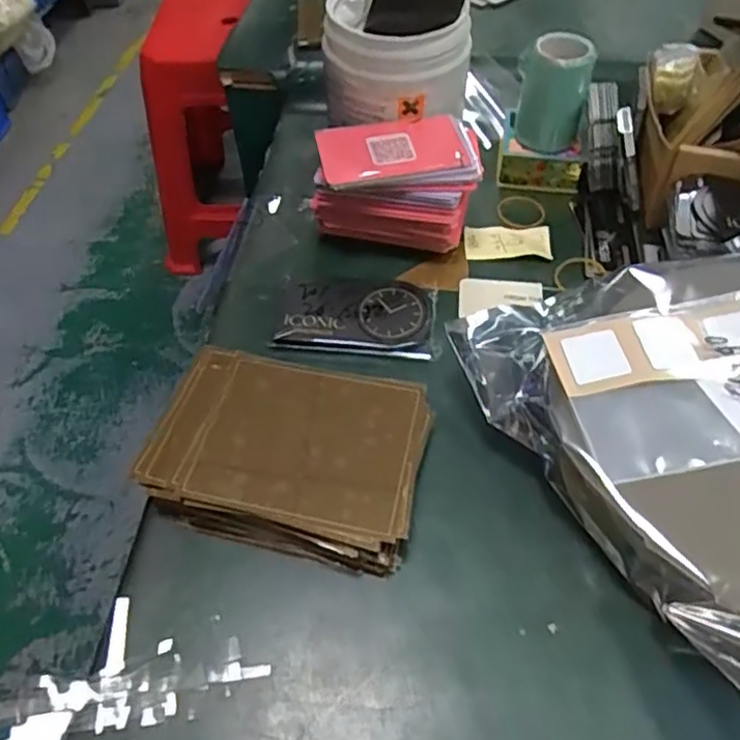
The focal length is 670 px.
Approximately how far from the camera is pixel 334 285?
0.40m

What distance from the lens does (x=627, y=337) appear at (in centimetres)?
31.4

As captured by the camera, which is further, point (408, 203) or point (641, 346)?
point (408, 203)

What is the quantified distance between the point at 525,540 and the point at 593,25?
60.6 cm

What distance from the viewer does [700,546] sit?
0.895 ft

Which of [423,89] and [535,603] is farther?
[423,89]

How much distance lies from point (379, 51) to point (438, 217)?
103 millimetres

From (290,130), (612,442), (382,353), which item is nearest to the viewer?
(612,442)

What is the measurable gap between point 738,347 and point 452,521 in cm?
15.6

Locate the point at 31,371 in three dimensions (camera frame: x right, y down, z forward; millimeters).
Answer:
(-658, 1, 1290)

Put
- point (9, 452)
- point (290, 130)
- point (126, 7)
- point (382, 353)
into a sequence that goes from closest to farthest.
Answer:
point (382, 353) → point (290, 130) → point (9, 452) → point (126, 7)

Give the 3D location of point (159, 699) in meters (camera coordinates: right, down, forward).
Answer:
(-0.085, 0.131, 0.276)

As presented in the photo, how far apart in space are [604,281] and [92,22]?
2525 mm

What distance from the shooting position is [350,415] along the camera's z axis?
32.5 cm

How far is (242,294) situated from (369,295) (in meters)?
0.08

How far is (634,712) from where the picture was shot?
0.901ft

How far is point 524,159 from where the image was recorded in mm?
441

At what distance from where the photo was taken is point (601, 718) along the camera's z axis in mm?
273

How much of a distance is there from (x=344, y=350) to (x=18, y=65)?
1929 millimetres

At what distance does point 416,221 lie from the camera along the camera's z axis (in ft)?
1.29

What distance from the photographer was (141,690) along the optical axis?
0.28m

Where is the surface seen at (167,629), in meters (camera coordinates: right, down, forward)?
(-0.087, 0.110, 0.294)

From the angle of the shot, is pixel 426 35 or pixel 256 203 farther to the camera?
pixel 256 203
